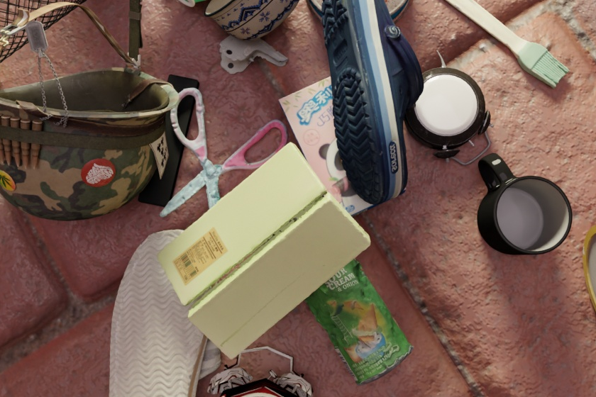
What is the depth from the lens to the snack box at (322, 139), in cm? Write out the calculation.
Edges: (303, 87), (359, 213)
Physical size across the line of sight ≈ 15.4 cm
Size in pixels = √((359 - 303)² + (213 - 87)²) = 138 px
Focal length ≈ 650 px
Distance from the camera = focal length · physical size / size in pixels = 650 · 15.4 / 138 = 72.5 cm
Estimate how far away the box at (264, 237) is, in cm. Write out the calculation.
Edges: (187, 318), (334, 197)
Physical size across the line of sight ≈ 18.7 cm
Size in pixels = √((334 - 187)² + (318 - 197)²) = 190 px
Distance from the camera = focal length · physical size / size in pixels = 650 · 18.7 / 190 = 64.0 cm
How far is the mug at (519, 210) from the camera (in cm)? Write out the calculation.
Edges: (497, 154), (497, 251)
Physical size across the line of sight ≈ 10.3 cm
Size in pixels = 251 - 154 = 97 px
Distance from the camera = focal length · physical size / size in pixels = 650 · 10.3 / 97 = 69.0 cm
